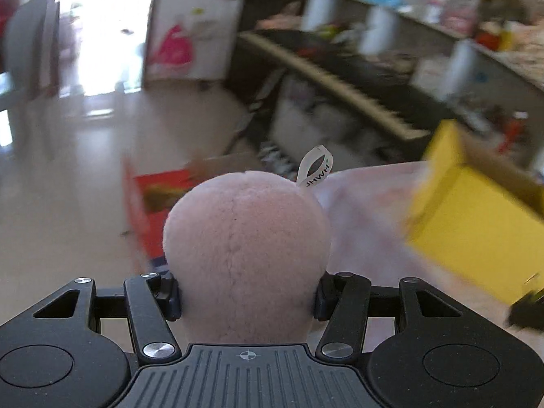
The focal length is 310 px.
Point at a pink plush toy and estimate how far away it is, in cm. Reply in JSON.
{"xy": [248, 253], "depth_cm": 10.0}
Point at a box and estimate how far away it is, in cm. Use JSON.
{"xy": [489, 229], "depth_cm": 25.0}
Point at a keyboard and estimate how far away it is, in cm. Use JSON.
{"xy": [350, 86], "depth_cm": 74.8}
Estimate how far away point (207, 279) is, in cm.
10.1
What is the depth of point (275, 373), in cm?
5.3
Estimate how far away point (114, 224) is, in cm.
117.2
